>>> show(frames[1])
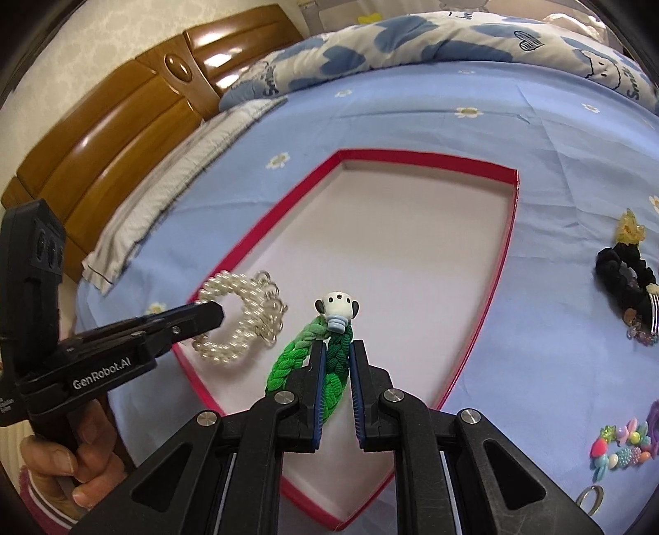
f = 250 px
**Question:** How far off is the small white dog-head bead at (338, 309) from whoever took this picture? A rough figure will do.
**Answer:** approx. 129 millimetres

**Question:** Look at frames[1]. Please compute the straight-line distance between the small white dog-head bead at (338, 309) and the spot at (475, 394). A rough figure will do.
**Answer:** approx. 92 millimetres

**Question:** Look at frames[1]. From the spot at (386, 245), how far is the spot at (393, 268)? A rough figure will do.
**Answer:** approx. 25 millimetres

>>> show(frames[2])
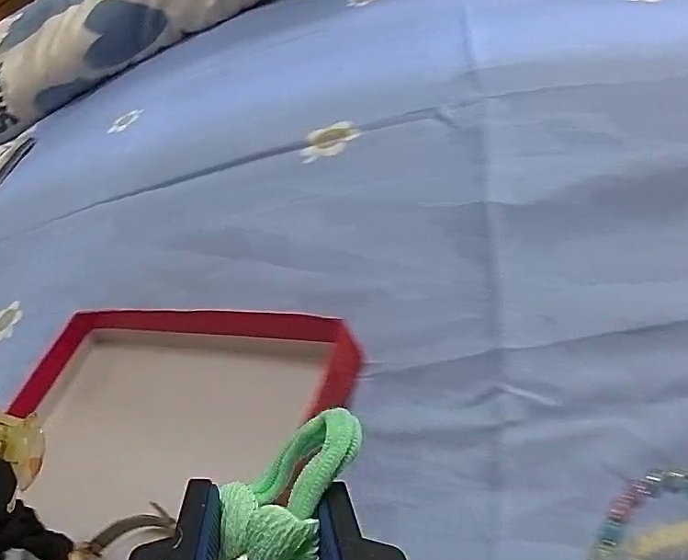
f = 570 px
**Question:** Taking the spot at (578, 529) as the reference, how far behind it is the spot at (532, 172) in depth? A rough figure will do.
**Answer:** approx. 135 millimetres

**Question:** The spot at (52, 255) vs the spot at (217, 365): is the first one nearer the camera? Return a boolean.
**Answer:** false

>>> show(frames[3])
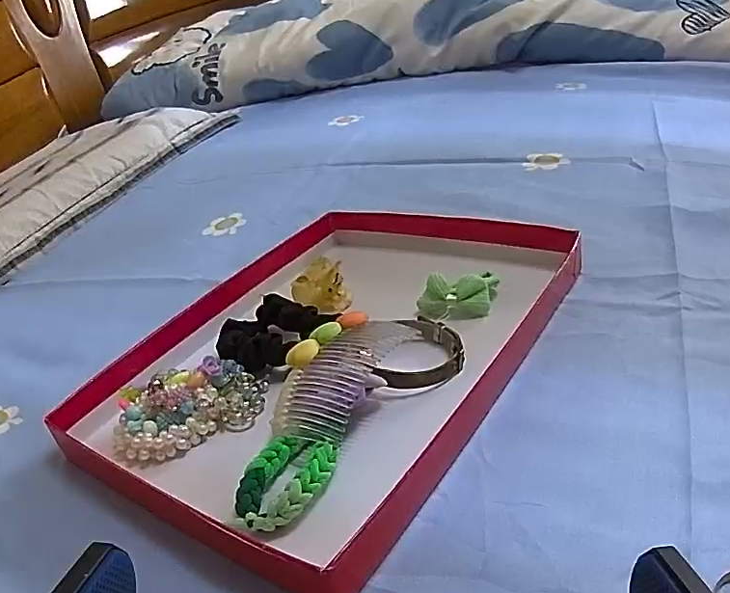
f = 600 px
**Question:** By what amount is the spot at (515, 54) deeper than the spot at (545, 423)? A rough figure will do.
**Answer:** approx. 637 millimetres

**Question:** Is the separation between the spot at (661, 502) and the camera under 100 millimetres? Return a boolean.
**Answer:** false

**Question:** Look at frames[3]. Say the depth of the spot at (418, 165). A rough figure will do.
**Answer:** approx. 605 millimetres

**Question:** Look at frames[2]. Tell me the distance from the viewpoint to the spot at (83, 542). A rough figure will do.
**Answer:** approx. 221 millimetres

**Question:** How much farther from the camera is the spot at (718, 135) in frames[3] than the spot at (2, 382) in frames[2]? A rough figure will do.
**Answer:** 180 millimetres

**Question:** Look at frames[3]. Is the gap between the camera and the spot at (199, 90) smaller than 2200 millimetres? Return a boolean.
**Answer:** true

